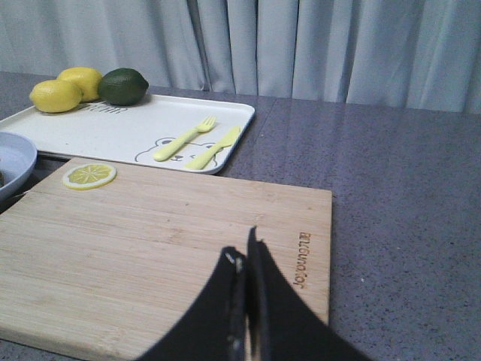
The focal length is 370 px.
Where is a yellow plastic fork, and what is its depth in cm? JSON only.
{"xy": [162, 154], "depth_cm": 51.4}
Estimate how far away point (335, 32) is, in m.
0.686
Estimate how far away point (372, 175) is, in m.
0.489
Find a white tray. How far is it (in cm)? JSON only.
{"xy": [99, 131], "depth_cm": 59.3}
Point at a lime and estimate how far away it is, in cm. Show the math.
Location: (122, 86)
Edges: (123, 68), (123, 104)
Size in the image = 104 - 68 = 36 px
True size ≈ 6.6 cm
Depth = focal length * true size / size in the image = 370 * 6.6 / 36 = 67.8 cm
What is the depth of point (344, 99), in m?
0.752
